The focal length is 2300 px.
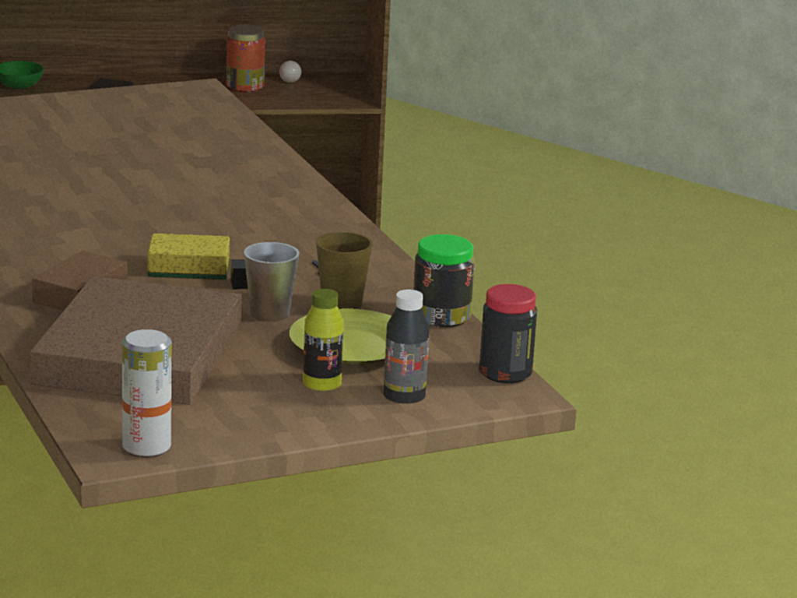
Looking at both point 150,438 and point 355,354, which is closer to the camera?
point 150,438

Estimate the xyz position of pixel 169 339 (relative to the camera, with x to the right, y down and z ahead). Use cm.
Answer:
(-24.9, 4.3, 249.7)

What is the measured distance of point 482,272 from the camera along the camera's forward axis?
5.171m

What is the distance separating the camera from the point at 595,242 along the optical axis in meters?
5.366

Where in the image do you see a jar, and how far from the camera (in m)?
(445, 279), 2.849 m

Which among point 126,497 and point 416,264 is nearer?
point 126,497

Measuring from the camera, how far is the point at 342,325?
268.3cm

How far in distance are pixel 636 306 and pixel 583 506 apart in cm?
94.2

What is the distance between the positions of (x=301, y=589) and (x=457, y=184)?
199.1cm

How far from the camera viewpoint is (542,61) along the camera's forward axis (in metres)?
5.931

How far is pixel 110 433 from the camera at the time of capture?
2.575 metres

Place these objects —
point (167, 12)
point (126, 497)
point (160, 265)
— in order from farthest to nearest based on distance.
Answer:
point (167, 12) → point (160, 265) → point (126, 497)

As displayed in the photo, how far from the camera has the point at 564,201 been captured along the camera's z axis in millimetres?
5604

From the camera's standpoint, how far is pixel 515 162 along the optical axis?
5841 mm

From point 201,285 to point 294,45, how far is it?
5.526ft

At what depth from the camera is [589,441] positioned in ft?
14.519

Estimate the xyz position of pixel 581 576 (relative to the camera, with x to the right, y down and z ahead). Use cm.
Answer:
(31.5, 47.7, 395.2)

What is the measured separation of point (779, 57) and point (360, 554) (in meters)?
2.085
